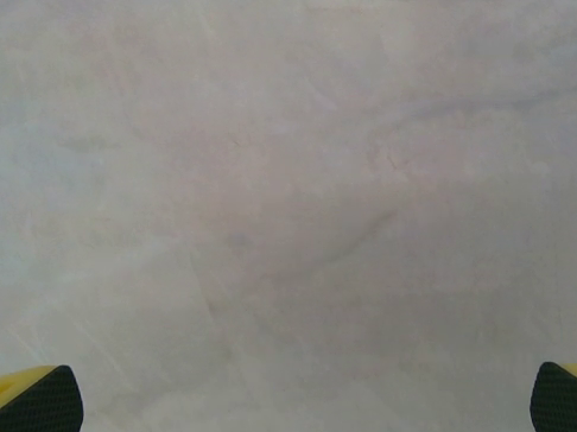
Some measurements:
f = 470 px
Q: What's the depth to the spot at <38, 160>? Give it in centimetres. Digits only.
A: 27.5
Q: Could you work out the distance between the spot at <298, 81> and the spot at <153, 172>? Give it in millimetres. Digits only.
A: 95
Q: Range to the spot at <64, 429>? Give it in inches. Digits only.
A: 3.6
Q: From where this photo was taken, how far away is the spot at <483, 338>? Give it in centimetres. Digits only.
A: 17.7
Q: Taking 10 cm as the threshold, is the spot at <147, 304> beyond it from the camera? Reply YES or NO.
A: YES
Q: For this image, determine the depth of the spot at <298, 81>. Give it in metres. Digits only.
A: 0.262
